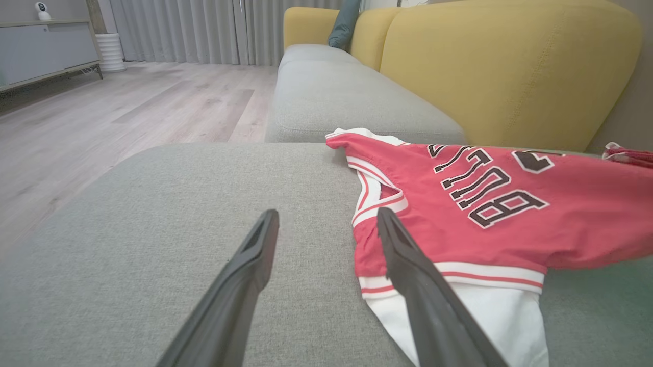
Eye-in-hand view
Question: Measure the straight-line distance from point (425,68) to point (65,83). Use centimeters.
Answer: Roughly 299.1 centimeters

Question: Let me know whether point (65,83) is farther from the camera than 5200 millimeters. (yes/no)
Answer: No

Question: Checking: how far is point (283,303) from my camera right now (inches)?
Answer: Roughly 7.6 inches

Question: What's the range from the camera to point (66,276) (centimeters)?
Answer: Roughly 20.3 centimeters

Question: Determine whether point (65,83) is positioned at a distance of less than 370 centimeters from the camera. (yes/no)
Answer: Yes

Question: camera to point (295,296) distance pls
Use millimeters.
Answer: Roughly 199 millimeters

